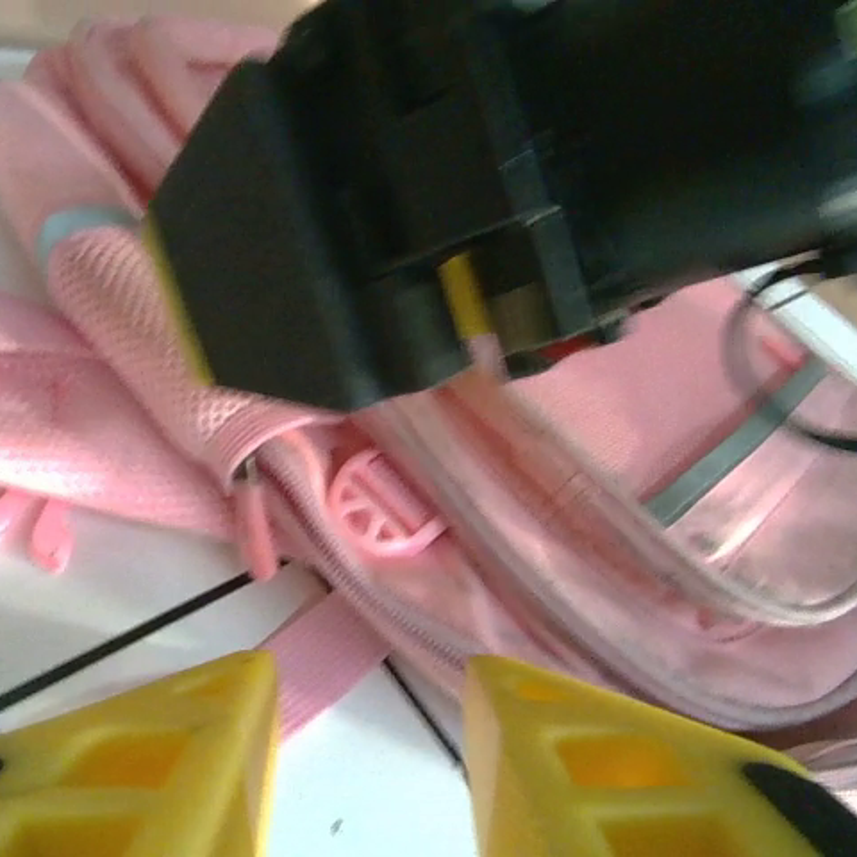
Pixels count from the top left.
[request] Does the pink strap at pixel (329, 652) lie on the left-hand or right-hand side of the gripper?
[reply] left
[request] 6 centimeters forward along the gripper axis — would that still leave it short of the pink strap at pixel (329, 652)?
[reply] yes
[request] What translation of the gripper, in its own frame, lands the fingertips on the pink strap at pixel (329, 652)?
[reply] left 1.0 centimeters, down 7.5 centimeters and forward 8.5 centimeters
